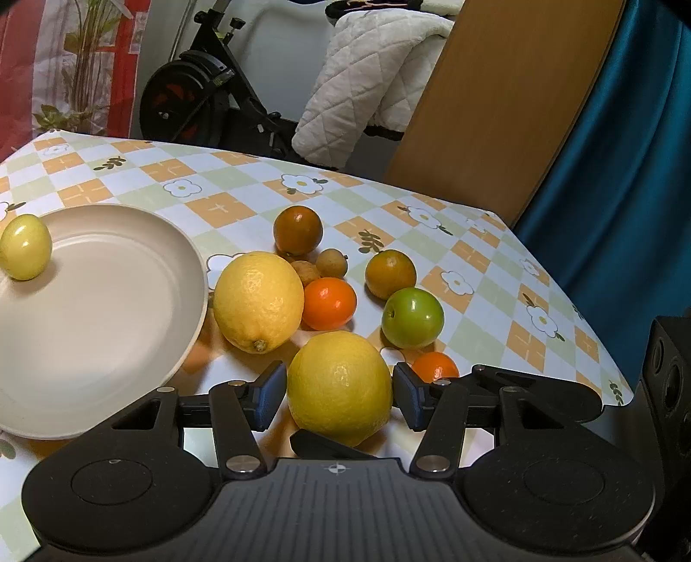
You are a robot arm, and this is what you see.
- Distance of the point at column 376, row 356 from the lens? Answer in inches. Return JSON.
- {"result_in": 6.1}
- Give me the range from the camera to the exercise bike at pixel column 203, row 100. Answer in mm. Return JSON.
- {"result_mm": 925}
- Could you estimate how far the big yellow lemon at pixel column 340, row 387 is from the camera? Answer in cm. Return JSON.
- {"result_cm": 13.9}
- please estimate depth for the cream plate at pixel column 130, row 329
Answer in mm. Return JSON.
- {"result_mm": 170}
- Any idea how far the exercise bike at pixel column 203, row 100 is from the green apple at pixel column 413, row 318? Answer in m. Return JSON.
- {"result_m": 1.127}
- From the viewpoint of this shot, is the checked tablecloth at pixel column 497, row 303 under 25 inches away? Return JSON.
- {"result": true}
